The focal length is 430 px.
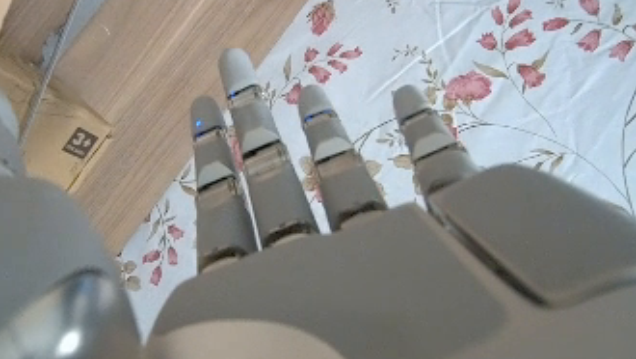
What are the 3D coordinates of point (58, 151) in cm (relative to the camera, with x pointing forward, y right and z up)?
(23.9, -16.0, 1.5)

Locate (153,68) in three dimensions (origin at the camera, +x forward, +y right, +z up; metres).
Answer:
(0.365, -0.151, 0.093)

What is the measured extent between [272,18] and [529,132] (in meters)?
0.291

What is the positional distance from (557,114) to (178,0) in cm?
38.3

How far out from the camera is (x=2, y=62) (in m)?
0.187

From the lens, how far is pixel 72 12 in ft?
0.826

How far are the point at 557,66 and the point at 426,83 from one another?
0.401 feet

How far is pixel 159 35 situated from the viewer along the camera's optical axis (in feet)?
1.139

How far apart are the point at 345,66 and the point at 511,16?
7.04 inches

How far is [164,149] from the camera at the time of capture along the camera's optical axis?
462 mm

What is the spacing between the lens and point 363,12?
53.1 cm

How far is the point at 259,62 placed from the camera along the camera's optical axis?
530 mm

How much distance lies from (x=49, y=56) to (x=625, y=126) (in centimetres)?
50.9

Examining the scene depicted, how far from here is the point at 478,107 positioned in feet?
1.602

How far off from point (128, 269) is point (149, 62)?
0.268 meters

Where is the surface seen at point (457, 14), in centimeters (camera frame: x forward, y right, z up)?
(51.1, 15.3, 17.4)

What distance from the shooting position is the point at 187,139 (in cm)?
49.1

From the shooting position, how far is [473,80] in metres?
0.494
